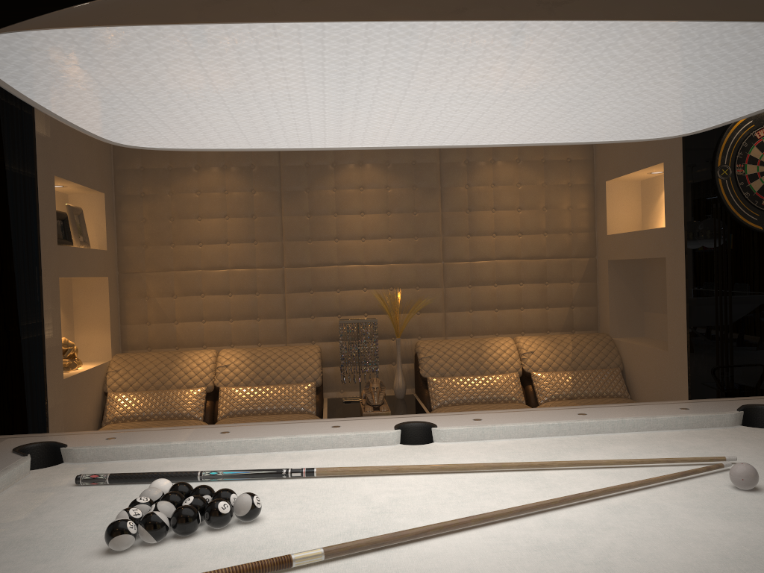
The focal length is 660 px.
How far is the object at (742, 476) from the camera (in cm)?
143.1
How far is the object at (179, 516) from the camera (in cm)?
137.1
